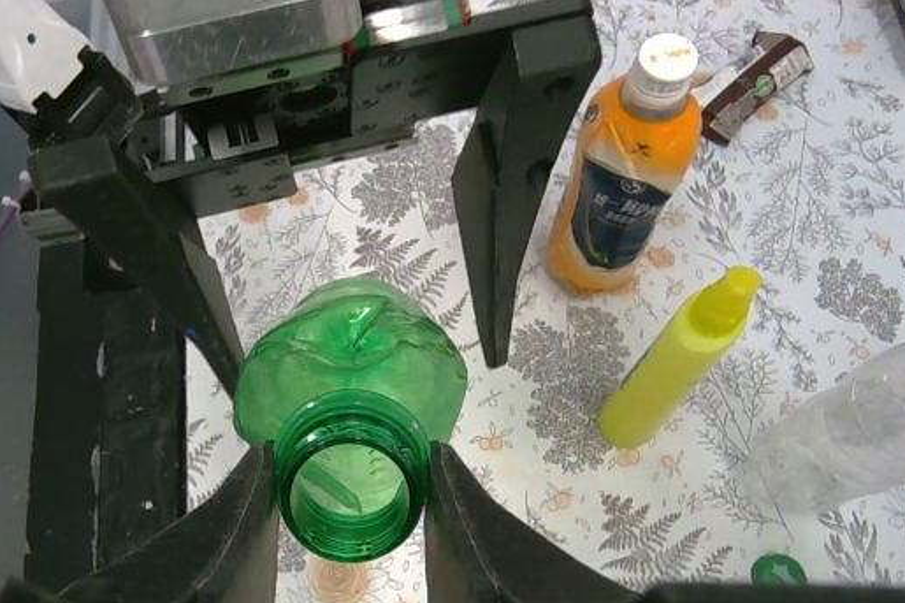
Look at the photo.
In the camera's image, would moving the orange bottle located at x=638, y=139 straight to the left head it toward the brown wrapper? No
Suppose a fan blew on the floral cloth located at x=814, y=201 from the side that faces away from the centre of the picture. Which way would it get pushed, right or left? Left
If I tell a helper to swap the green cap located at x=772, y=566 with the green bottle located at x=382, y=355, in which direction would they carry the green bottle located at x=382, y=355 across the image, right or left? Right
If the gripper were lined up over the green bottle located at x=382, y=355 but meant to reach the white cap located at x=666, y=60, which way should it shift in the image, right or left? Right
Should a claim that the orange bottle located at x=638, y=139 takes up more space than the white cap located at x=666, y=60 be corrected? No
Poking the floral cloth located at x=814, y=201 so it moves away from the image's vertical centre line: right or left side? Left
